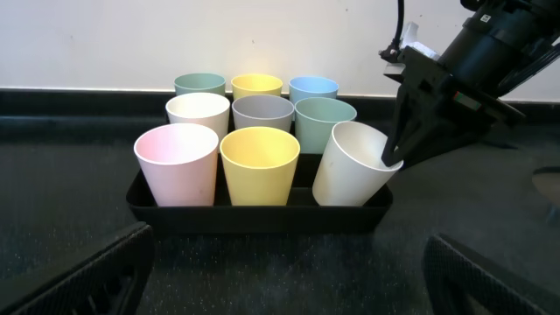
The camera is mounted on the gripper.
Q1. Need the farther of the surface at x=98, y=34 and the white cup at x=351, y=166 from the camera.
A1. surface at x=98, y=34

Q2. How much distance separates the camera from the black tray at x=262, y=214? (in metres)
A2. 0.269

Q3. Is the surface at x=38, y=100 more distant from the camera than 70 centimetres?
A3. nope

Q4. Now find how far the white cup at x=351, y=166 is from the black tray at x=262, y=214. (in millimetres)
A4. 94

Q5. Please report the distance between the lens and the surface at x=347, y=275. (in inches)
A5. 10.1

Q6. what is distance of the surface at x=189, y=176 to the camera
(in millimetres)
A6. 247

